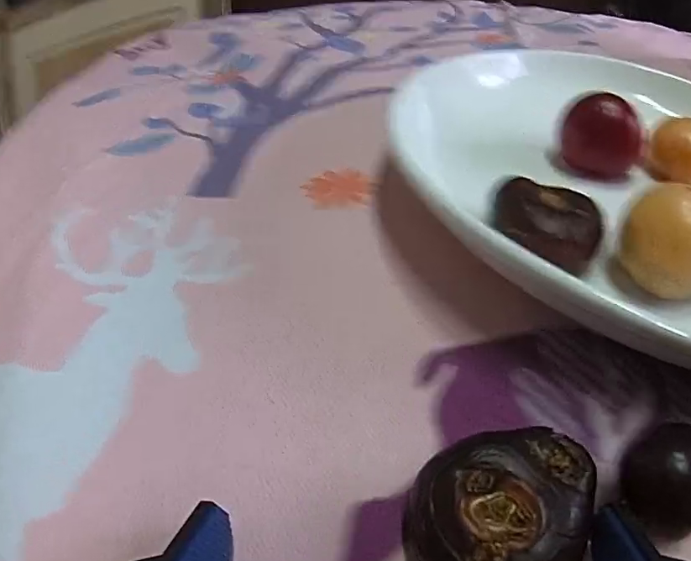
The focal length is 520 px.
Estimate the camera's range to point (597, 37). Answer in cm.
43.2 cm
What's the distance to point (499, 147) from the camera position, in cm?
23.6 cm
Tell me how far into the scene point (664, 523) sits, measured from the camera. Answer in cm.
9.6 cm
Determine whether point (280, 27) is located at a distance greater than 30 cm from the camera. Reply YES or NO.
YES
